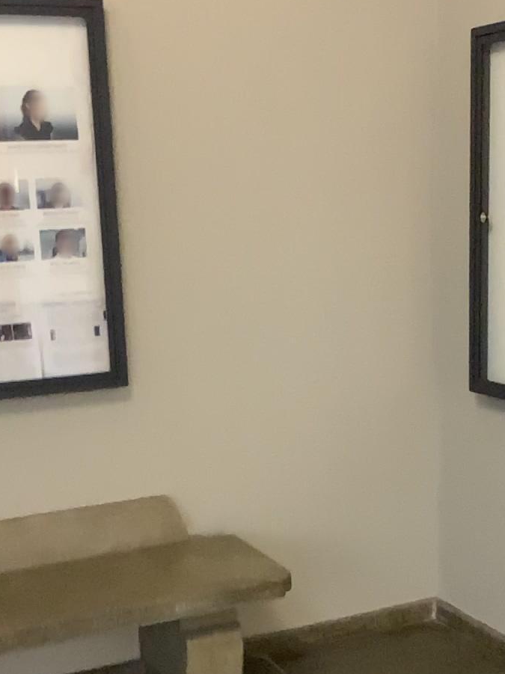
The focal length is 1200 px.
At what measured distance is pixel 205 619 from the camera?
3393 mm

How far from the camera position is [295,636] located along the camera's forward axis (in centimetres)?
403

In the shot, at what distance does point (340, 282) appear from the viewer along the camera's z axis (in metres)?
4.00

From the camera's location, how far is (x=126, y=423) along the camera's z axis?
12.3 feet

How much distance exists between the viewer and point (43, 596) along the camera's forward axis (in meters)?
3.34

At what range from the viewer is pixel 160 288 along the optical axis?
3.76 m

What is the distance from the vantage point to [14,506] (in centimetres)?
364

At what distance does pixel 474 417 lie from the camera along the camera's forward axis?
13.0ft

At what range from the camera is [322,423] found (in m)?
4.03
